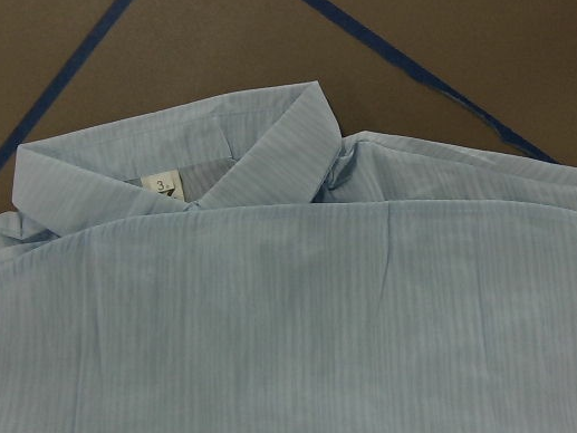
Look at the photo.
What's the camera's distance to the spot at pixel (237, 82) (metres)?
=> 0.338 metres.
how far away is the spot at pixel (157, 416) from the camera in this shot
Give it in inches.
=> 12.7 inches.
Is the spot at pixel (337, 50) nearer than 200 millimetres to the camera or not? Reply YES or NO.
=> NO.
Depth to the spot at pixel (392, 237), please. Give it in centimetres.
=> 31.5 centimetres.
